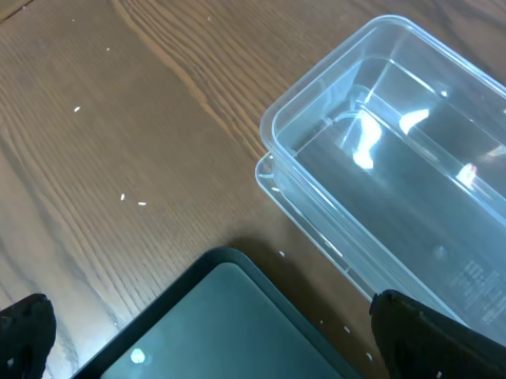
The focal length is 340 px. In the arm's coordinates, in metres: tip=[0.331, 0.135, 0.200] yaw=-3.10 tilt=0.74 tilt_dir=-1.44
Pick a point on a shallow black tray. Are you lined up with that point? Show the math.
Shallow black tray: at (229, 332)
Where the gripper would land if it went straight down: (227, 297)
Error right in the picture ≈ 0.001 m
Error up in the picture ≈ -0.028 m
Picture right, in the arm's axes = (cos(yaw), sin(yaw)) = (cos(-3.10), sin(-3.10)) = (-0.999, -0.042)
Picture up, in the arm's axes = (-sin(yaw), cos(yaw)) = (0.042, -0.999)
Move = error right × picture right + error up × picture up = 0.001 × (-0.999, -0.042) + (-0.028) × (0.042, -0.999) = (-0.002, 0.028) m
Target = tip + move = (0.331, 0.135) + (-0.002, 0.028) = (0.329, 0.163) m
Distance to move = √((-0.002)² + 0.028²) = 0.028 m
Lined up (within 0.02 m)? 0.028 ≥ 0.02, so no
